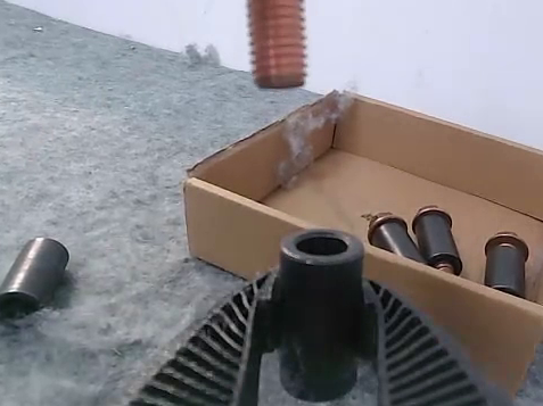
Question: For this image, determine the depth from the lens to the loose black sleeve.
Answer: Approx. 21.9 centimeters

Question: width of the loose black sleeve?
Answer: Approx. 2.2 centimeters

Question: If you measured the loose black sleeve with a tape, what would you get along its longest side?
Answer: Approx. 3.9 centimeters

